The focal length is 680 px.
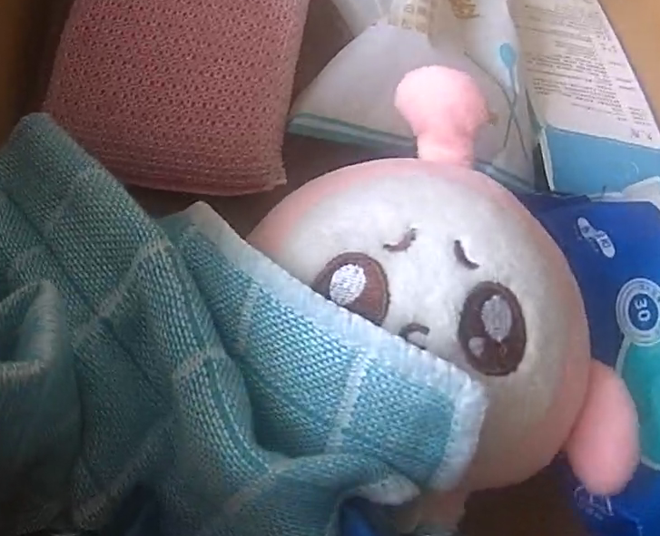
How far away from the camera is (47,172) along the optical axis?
14.4 cm

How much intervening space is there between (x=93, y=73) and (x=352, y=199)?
0.104m

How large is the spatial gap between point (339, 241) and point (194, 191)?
0.084 meters

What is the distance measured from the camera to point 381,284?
13.7 cm

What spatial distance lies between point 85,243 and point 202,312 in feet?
0.102

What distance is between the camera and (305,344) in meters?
0.123

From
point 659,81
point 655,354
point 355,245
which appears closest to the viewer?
point 355,245

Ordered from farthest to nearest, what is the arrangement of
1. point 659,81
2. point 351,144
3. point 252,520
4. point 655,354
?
point 659,81, point 351,144, point 655,354, point 252,520

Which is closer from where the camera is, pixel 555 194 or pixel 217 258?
pixel 217 258

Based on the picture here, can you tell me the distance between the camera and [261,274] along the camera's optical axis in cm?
13.0

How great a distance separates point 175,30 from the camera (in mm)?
203

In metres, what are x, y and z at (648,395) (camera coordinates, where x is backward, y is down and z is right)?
(-0.181, 0.035, 0.094)

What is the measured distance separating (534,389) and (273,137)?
11.5 centimetres

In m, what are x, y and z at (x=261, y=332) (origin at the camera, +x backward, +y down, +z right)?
(-0.126, 0.012, -0.013)

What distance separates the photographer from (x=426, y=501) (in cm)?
12.4

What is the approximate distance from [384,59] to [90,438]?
153 mm

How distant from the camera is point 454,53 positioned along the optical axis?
224 mm

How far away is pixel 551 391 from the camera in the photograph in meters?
0.137

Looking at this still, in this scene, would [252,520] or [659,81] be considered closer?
[252,520]

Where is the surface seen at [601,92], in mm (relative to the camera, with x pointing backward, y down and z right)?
(-265, -75, 115)

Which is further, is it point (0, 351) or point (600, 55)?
point (600, 55)

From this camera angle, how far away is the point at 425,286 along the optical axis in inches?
5.36
